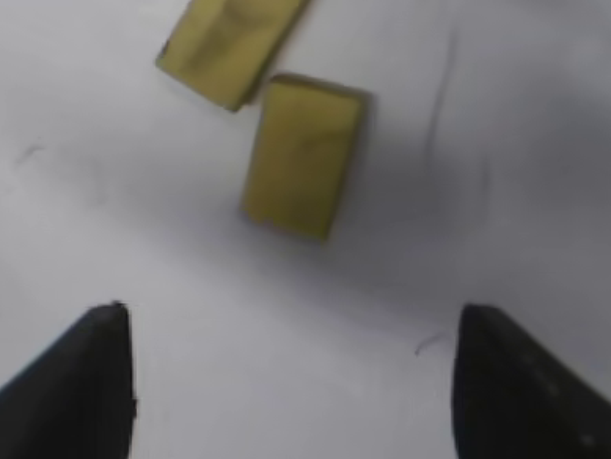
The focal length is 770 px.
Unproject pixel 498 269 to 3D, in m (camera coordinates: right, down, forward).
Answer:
(0.044, 0.009, 0.182)

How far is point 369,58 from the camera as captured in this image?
16.9cm

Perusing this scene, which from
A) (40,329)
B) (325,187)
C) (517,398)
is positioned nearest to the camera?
(517,398)

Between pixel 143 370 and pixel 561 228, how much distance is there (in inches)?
4.16

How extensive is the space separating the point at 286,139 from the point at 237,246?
3.3cm

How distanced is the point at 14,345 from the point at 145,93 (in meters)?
0.07

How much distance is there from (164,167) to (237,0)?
4.5cm

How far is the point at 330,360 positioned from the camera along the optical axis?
0.19 m

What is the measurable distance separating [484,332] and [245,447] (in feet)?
0.35

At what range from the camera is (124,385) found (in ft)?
0.38

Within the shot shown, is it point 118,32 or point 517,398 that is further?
point 118,32

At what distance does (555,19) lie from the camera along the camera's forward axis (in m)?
0.16

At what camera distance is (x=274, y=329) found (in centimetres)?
19.0

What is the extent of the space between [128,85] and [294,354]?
2.98 inches

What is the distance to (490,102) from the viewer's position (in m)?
0.17

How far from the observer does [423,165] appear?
0.18 metres

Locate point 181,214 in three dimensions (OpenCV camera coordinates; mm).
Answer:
(-30, -4, 183)

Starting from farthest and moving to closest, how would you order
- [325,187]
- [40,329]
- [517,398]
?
1. [40,329]
2. [325,187]
3. [517,398]

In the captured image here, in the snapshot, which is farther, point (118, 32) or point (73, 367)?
point (118, 32)

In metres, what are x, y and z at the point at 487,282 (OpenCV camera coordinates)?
(0.042, 0.012, 0.183)

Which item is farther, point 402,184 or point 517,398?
point 402,184

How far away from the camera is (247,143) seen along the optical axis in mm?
177

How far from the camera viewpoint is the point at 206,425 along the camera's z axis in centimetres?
19.9
